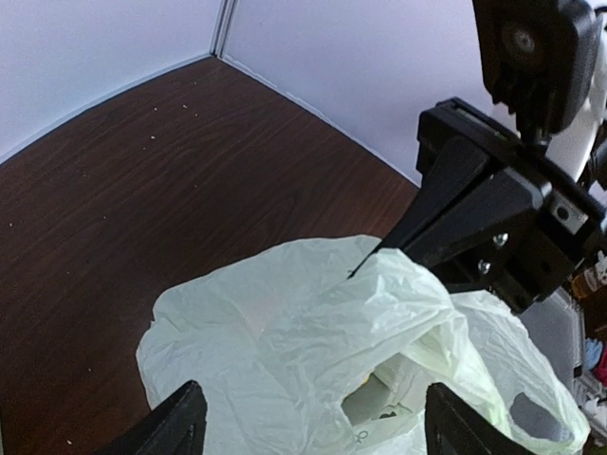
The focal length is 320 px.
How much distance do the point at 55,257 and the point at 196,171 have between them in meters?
0.26

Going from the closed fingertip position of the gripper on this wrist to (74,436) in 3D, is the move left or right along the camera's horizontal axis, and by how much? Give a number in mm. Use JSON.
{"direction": "left", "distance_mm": 257}

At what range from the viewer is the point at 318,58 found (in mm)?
653

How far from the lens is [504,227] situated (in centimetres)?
10.3

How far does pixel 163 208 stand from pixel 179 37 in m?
0.46

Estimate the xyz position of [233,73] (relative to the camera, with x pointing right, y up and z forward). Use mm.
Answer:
(-187, 394, 686)

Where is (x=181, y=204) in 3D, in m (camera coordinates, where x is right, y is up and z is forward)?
(-0.192, 0.048, 0.444)

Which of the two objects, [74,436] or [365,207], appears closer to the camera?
[74,436]

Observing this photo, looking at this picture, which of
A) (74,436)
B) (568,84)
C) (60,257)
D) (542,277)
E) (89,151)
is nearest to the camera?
(568,84)

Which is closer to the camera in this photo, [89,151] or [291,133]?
[89,151]

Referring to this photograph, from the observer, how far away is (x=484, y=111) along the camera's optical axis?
21.83 inches

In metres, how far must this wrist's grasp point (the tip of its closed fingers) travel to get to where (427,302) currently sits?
0.05

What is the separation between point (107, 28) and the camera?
0.41m

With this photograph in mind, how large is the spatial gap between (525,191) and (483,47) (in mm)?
54

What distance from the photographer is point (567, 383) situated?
0.53 metres

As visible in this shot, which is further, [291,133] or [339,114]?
[339,114]

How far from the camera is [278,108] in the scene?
662 mm

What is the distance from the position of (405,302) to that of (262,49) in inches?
31.08

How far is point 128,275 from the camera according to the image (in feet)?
1.18

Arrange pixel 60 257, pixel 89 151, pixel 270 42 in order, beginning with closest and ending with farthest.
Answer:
pixel 60 257, pixel 89 151, pixel 270 42

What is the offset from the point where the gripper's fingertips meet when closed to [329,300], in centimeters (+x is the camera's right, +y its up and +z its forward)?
(0.5, 3.2, 1.2)

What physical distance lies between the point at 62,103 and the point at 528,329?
1047mm

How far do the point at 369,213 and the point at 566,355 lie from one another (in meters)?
0.62

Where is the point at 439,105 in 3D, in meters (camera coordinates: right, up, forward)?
(0.062, 0.064, 0.138)

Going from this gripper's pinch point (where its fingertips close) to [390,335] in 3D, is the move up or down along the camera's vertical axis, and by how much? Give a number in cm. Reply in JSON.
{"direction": "up", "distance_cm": 2.4}

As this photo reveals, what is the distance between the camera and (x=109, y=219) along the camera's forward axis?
38.5 cm

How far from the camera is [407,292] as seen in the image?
0.10m
